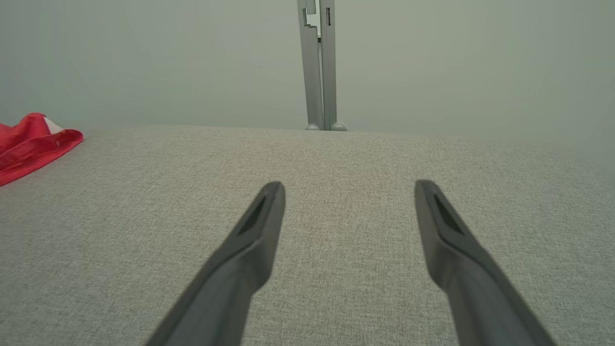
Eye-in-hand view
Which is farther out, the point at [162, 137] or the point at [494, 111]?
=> The point at [494, 111]
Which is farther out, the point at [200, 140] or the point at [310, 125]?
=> The point at [310, 125]
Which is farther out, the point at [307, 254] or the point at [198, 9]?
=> The point at [198, 9]
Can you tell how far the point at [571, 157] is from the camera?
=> 37.3cm
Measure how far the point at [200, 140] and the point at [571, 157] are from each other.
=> 46.8cm
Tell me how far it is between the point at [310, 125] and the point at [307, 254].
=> 52.2cm
